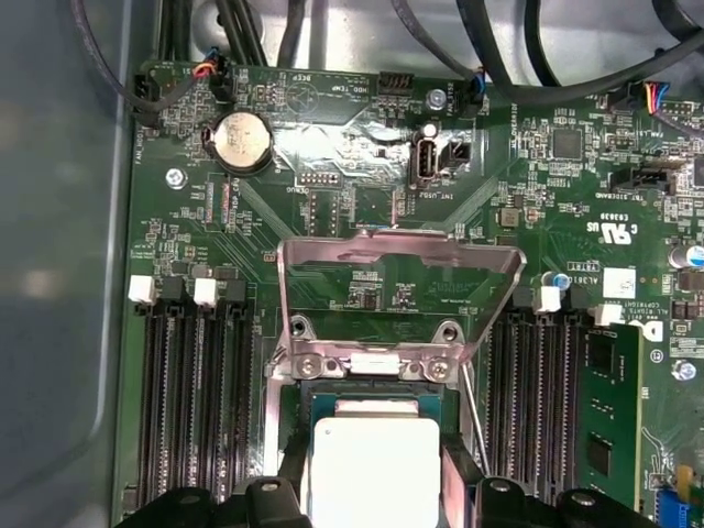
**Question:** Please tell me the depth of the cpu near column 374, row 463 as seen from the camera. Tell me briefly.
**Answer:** The cpu near column 374, row 463 appears at a camera distance of 14.5 centimetres.

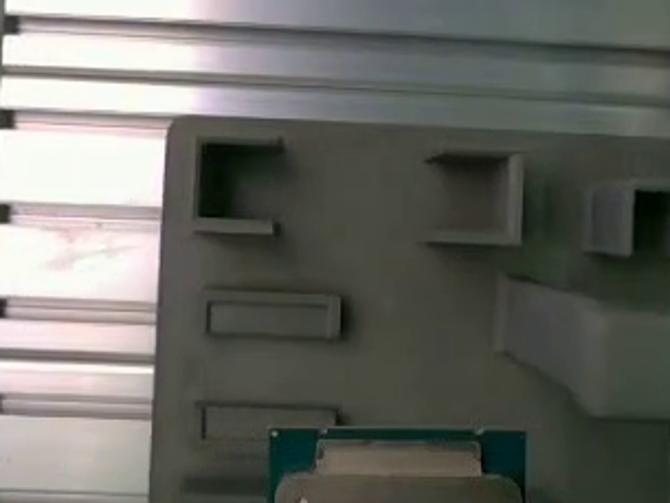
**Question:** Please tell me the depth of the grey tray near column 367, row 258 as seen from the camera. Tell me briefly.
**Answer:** The grey tray near column 367, row 258 appears at a camera distance of 36.5 centimetres.

